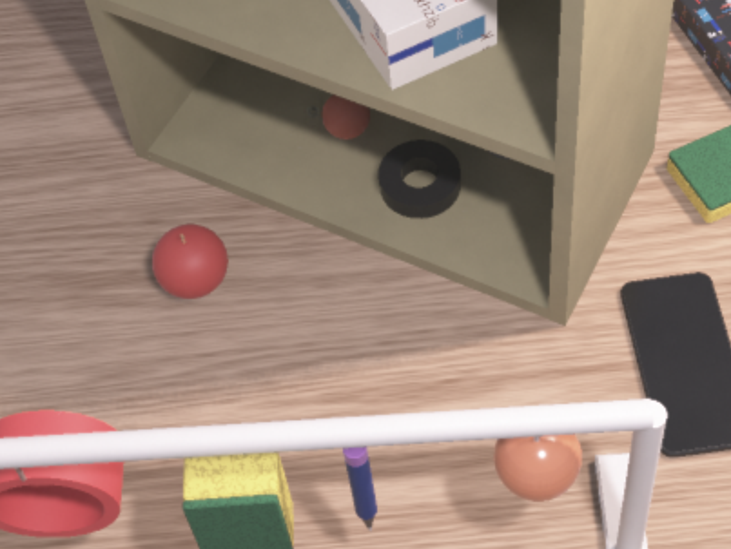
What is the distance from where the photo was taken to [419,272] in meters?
1.27

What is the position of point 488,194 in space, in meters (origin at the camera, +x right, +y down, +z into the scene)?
(0.107, -0.069, 1.287)

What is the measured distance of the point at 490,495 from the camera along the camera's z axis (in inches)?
45.48

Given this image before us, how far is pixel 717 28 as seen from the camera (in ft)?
4.41

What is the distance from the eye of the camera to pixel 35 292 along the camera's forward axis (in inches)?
50.70

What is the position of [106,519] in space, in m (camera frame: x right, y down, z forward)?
(-0.176, 0.166, 1.034)

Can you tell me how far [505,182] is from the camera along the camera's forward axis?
1.29m

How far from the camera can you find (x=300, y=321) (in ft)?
4.11

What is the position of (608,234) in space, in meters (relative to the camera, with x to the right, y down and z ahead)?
(0.206, -0.034, 1.259)

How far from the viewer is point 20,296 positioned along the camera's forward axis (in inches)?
50.67

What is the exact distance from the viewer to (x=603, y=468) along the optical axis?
45.14 inches

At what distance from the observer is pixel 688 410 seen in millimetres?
1171
